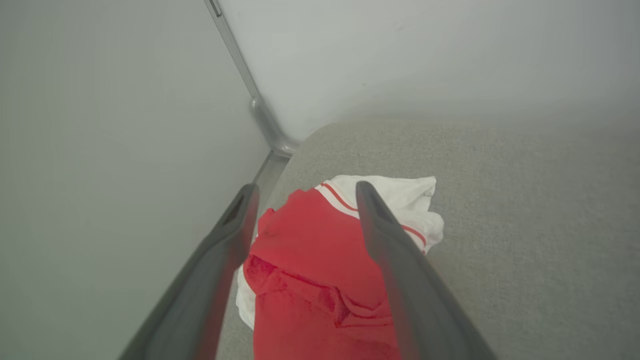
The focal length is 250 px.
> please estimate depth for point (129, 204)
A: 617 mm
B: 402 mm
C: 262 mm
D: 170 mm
B
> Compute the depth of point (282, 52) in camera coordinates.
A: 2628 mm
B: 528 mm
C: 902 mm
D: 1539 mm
B
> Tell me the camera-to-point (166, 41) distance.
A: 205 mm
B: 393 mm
B
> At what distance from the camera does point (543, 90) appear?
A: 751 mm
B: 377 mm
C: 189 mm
B
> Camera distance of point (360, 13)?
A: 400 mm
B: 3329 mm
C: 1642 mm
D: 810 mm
A
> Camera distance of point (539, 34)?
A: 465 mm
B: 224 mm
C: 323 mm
C
